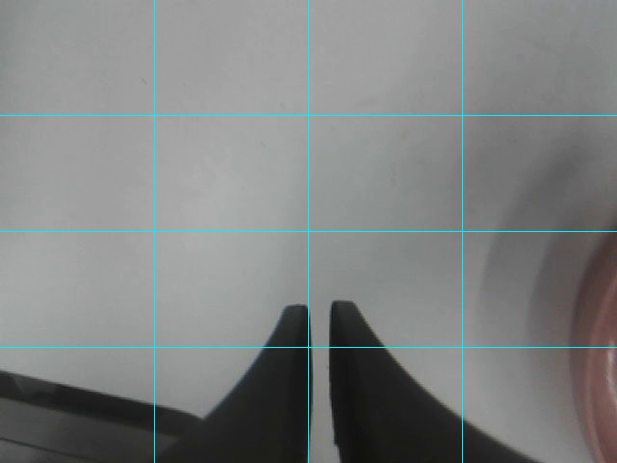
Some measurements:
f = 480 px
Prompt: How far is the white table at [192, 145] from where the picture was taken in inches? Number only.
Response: 9.1

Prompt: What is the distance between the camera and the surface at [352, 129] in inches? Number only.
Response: 8.9

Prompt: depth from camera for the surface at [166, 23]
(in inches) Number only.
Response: 8.8

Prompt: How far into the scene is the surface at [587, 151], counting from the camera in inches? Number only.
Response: 8.8

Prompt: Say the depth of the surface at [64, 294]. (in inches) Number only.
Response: 9.5

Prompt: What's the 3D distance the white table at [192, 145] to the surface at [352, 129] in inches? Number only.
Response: 3.0

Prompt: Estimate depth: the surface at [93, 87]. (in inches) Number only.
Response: 9.0

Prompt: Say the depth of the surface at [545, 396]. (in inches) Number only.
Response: 9.4

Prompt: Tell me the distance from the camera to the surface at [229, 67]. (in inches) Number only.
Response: 8.8

